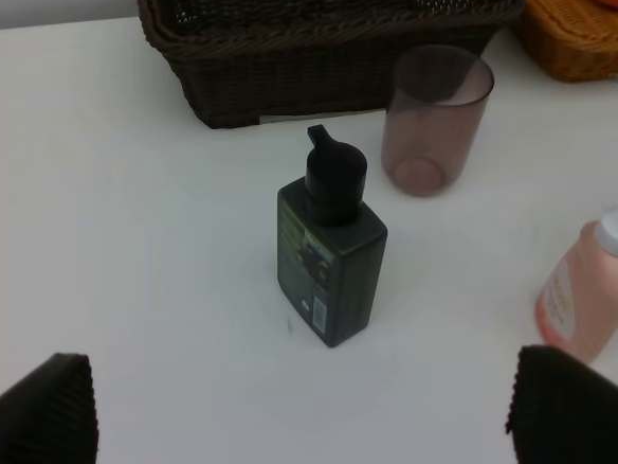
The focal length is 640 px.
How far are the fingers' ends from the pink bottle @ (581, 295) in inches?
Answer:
About 11.7 in
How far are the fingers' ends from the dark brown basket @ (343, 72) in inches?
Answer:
About 16.2 in
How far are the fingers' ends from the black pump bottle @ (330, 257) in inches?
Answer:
About 8.6 in
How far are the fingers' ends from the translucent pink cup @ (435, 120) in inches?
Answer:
About 13.1 in
